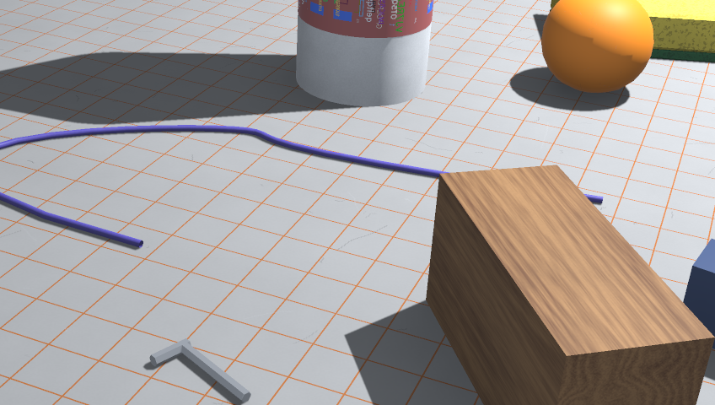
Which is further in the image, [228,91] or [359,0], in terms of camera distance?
[228,91]

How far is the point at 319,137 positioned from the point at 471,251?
193 millimetres

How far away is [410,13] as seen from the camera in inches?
21.84

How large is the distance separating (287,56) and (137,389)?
31.9 cm

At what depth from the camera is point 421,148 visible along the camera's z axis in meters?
0.53

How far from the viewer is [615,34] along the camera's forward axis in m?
0.57

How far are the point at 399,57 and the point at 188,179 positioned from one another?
5.71 inches

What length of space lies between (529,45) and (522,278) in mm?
376

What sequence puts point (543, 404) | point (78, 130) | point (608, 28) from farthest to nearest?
point (608, 28), point (78, 130), point (543, 404)

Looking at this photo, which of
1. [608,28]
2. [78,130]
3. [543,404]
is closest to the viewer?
[543,404]

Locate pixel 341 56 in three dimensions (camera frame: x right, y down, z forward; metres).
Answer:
(-0.009, -0.079, 0.561)

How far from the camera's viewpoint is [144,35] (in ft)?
2.12

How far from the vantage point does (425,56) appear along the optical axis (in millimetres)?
583

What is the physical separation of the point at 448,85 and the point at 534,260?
0.28 metres

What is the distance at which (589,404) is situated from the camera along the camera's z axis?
303mm

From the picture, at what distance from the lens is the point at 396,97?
576 millimetres

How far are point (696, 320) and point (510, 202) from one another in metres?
0.08

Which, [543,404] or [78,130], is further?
[78,130]

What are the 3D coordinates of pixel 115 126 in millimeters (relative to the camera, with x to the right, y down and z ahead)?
(-123, -38, 524)

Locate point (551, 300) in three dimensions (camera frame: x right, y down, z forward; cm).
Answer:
(5.9, 3.0, 31.5)

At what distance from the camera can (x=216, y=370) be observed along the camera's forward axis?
1.178ft

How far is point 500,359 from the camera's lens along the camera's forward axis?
340 millimetres
